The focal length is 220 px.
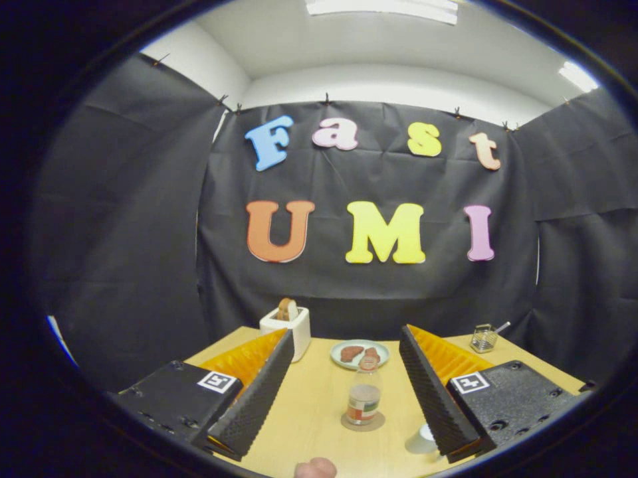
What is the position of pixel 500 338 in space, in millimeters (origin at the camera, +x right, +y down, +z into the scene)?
(729, 471, 562)

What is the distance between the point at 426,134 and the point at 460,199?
1.548ft

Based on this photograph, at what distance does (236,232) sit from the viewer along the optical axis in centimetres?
97.2

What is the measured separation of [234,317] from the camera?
0.93 m

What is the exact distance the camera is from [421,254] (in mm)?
862

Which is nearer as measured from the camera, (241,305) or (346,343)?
(346,343)

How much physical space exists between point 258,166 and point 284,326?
0.86 metres

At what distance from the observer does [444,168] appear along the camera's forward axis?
931 millimetres

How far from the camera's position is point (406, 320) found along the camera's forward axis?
82.0cm

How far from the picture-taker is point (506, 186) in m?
0.84

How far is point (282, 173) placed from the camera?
39.57 inches

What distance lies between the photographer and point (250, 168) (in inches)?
40.75

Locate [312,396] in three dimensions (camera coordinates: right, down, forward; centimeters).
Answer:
(-3.4, 43.6, 39.8)

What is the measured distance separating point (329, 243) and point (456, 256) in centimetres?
57.9

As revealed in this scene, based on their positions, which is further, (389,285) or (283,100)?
(283,100)

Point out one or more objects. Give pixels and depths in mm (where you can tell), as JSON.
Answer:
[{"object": "clear bottle", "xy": [363, 393]}, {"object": "wooden table", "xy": [314, 411]}, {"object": "round brown coaster", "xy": [362, 422]}, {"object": "white toaster", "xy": [301, 333], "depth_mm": 652}, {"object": "light plate", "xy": [354, 362]}, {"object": "pale cup", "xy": [423, 439]}]

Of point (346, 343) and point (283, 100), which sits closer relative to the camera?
point (346, 343)

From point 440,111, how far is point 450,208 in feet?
2.64
